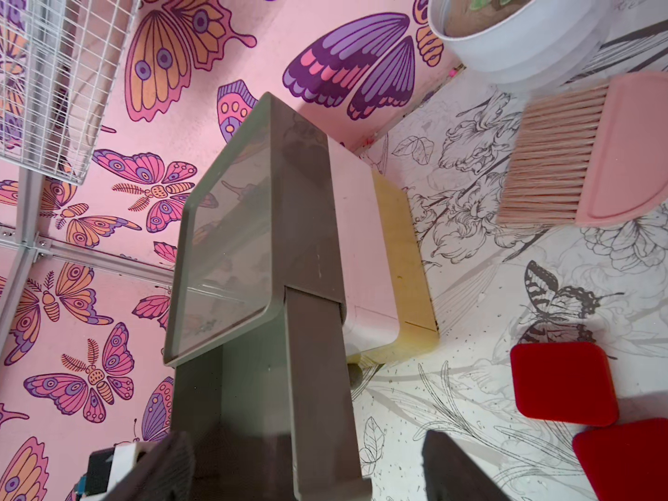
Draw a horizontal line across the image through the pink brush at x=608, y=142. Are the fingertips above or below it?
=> In the image, the fingertips are below the pink brush at x=608, y=142.
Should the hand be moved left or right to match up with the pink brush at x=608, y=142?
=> The answer is right.
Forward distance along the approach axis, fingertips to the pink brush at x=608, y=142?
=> The pink brush at x=608, y=142 is 210 millimetres ahead.
